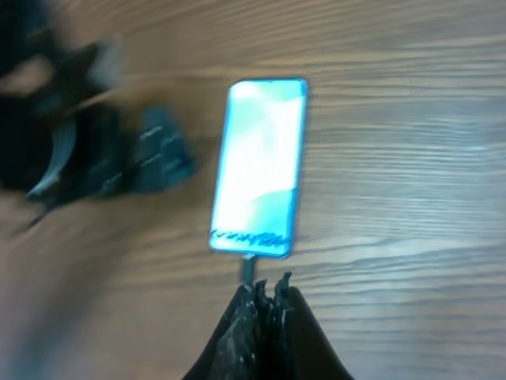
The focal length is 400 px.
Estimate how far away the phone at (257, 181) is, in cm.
35.9
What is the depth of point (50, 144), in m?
0.250
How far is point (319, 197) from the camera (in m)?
0.335
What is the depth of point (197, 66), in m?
0.409
